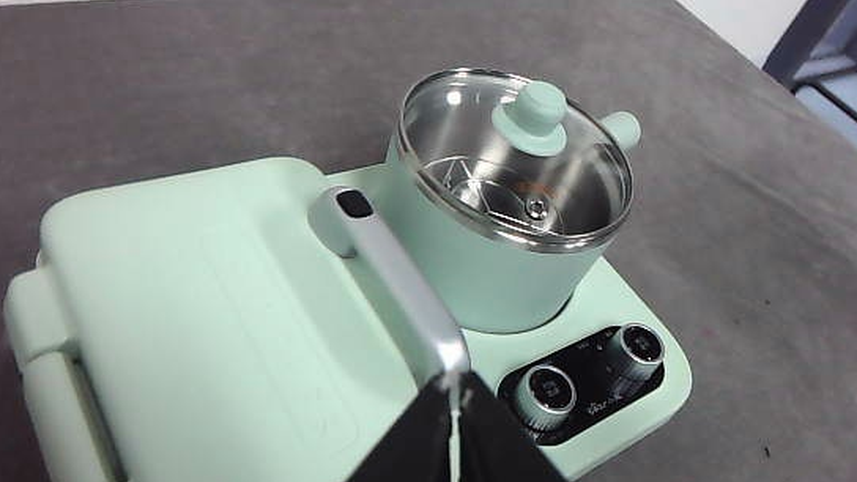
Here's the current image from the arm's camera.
From the camera's view, to catch the mint-green cooking appliance at [216, 366] before it topples sideways into the lid at [500, 152], put the support on its left or right side? -> Right.
With scissors working down from the picture's top, which of the lid at [500, 152] or the mint-green cooking appliance at [216, 366] do they reach first? -> The lid.
Would the mint-green cooking appliance at [216, 366] be right of centre in a horizontally flipped copy of this image? -> Yes.
